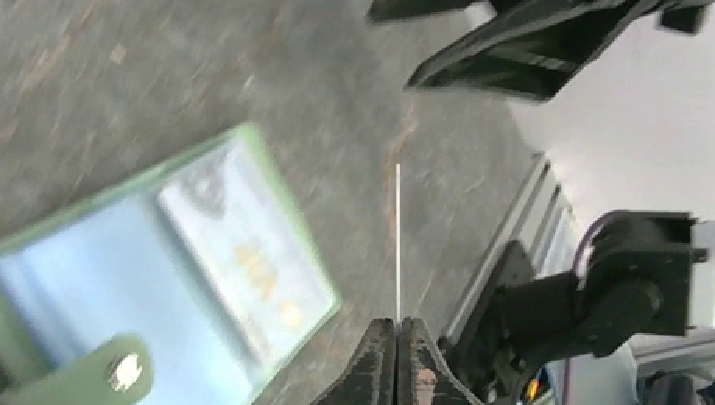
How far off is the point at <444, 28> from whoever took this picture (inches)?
24.5
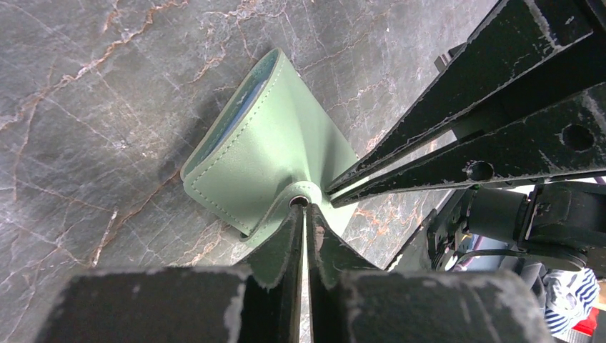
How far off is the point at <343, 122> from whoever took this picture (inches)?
8.0
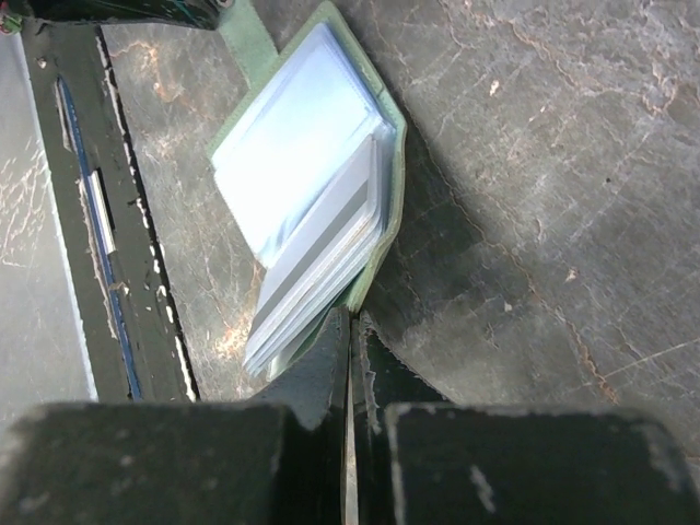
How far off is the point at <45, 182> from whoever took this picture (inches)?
16.4
